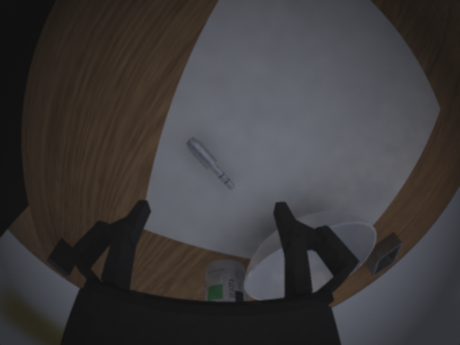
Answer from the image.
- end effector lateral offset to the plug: left by 0.6 cm
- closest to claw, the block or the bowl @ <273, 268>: the bowl
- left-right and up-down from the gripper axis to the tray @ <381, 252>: right by 30.8 cm, down by 18.6 cm
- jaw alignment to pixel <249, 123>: right by 2.8 cm, up by 2.9 cm
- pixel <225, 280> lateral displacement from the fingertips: right by 0.5 cm
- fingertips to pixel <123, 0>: 18.7 cm
